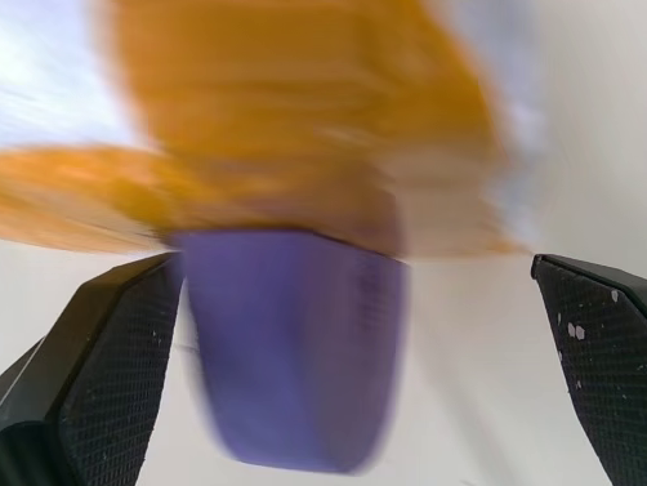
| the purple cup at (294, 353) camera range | 8.1 centimetres |
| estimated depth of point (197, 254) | 8.0 centimetres |
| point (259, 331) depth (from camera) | 8.0 centimetres |
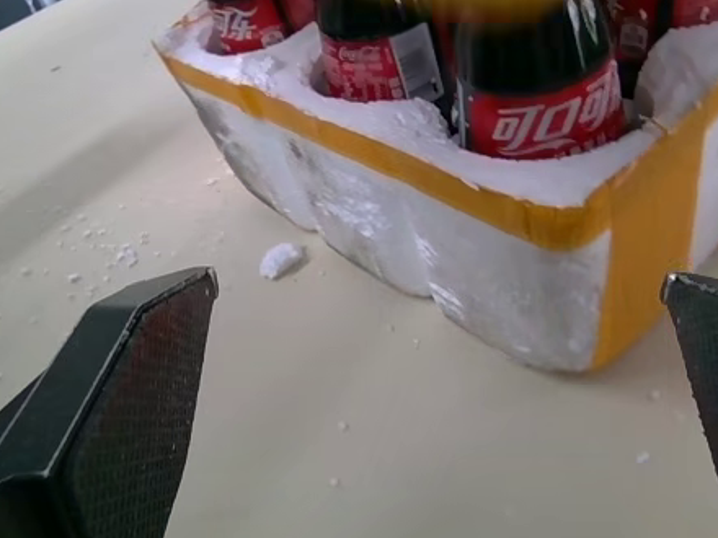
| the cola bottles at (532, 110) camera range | 18.4 centimetres |
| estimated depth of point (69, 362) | 6.9 centimetres |
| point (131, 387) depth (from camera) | 7.0 centimetres |
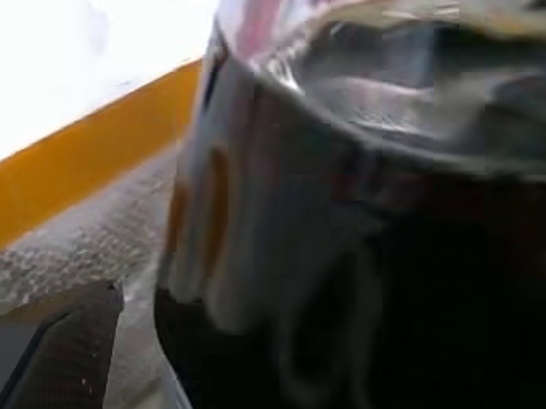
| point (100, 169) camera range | 11.4 centimetres |
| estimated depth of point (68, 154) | 10.7 centimetres |
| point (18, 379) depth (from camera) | 6.6 centimetres |
